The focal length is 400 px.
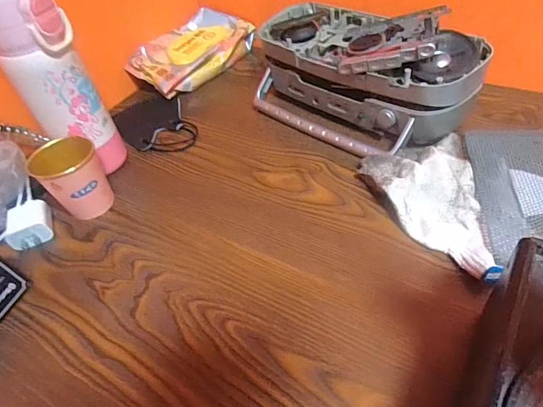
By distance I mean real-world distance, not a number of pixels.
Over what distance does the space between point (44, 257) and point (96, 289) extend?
0.083 meters

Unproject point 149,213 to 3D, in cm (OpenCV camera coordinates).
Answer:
(-13.6, 1.1, 44.8)

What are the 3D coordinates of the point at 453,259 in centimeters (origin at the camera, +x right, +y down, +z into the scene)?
(16.1, 5.0, 35.0)

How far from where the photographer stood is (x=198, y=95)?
602 millimetres

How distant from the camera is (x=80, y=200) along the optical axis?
42.0 cm

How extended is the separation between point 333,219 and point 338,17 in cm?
29.3

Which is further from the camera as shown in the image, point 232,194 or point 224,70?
point 224,70

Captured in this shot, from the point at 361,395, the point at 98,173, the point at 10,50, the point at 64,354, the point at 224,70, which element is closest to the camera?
the point at 361,395

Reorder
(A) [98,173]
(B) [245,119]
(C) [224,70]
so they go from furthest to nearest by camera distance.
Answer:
(C) [224,70] > (B) [245,119] > (A) [98,173]

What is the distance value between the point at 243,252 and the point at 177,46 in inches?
15.07

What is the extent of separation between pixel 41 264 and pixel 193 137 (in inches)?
9.05

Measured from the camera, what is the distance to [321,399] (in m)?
0.290

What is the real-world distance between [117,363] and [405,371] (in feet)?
0.748

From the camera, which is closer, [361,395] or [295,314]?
[361,395]

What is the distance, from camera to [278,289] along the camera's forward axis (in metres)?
0.359

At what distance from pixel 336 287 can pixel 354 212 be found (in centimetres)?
9.0

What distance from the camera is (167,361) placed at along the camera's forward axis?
32.0 cm

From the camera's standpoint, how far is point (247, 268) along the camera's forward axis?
1.239 feet

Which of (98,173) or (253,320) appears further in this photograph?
(98,173)

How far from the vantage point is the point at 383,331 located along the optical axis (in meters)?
0.319

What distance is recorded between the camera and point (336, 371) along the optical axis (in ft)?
0.989

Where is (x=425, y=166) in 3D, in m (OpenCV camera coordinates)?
(0.152, -0.037, 0.395)

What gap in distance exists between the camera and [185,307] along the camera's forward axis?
357 mm
